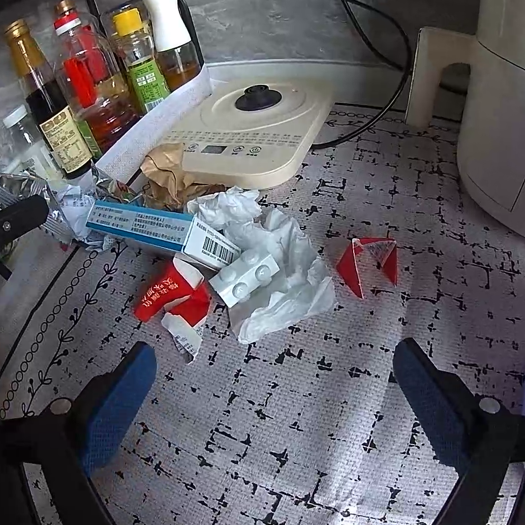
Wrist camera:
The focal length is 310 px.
If the image is revealed gradually from the bottom up, which of the foil or the white toy brick seen at (246, 279) appears last?
the foil
Reading the image from right to left, which do you come to first, the foil or the white toy brick seen at (246, 279)?
the white toy brick
Printed on a clear overhead transparency and flipped over, which side of the foil would the white toy brick seen at (246, 279) show up on, left or right?
left
